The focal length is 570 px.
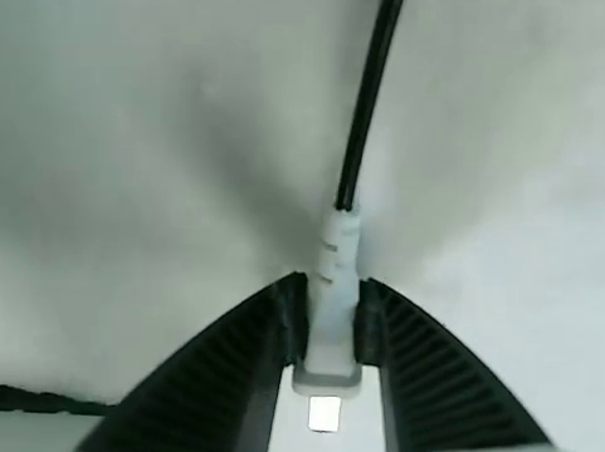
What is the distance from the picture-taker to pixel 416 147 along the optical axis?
4.02 inches

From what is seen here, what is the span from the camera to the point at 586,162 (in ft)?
0.317

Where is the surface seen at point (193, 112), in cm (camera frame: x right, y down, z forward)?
(-2.0, -2.1, 10.8)

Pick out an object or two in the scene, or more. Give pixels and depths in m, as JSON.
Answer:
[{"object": "white two-prong plug", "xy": [335, 254], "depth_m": 0.114}]

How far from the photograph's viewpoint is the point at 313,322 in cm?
12.0

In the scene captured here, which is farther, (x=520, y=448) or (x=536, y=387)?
(x=536, y=387)

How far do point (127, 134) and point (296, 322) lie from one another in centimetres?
5.0

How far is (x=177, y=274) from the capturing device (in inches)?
5.22

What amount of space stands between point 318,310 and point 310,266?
10 mm

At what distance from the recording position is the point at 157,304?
0.139m

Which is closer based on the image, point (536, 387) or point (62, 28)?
point (62, 28)

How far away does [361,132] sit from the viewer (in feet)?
0.335

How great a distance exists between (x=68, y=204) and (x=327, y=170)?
0.058 metres

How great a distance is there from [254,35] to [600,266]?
79 millimetres

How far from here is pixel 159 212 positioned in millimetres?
124

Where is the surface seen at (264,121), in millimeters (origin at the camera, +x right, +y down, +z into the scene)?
(-7, -19, 106)

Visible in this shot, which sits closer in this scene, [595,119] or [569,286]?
[595,119]

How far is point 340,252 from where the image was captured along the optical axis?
114 millimetres
